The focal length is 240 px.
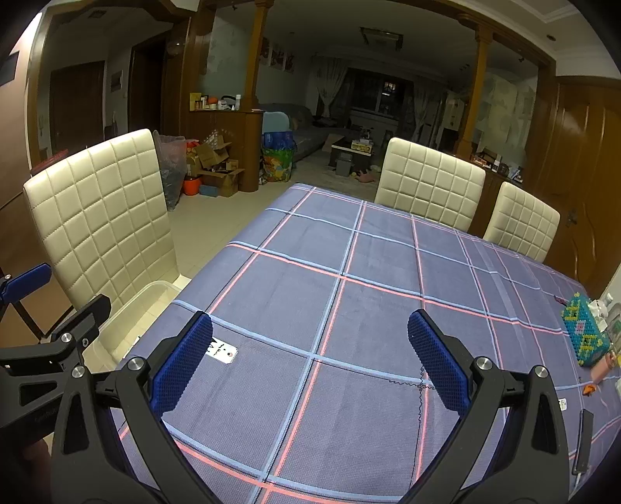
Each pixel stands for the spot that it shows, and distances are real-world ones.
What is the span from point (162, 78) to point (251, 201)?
1.944 meters

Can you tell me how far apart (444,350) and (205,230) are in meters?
1.950

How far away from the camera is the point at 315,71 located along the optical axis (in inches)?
186.64

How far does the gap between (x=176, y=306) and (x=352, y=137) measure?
16.833 feet

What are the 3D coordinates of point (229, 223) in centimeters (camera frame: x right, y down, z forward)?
(-67.7, -21.8, 194.2)

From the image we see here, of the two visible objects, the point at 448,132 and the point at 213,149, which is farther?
the point at 448,132

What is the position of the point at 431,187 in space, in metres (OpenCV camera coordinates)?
(0.438, -0.223, 0.765)

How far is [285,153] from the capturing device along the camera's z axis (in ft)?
8.643

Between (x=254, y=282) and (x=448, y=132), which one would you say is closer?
(x=254, y=282)

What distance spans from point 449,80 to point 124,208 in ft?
19.707

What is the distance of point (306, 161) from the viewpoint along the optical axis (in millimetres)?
3711

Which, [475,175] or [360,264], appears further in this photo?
[475,175]

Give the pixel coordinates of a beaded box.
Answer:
(584, 334)

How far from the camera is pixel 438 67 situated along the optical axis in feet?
10.625

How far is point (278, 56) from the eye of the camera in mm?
3276

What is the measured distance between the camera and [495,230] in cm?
71.9

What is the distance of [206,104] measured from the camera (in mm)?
2135

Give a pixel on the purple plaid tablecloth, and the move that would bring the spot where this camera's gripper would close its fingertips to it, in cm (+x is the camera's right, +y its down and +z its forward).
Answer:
(348, 295), offset (6.1, 3.8, 24.7)

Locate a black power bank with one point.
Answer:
[582,441]

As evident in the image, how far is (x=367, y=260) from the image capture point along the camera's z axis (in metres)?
0.460
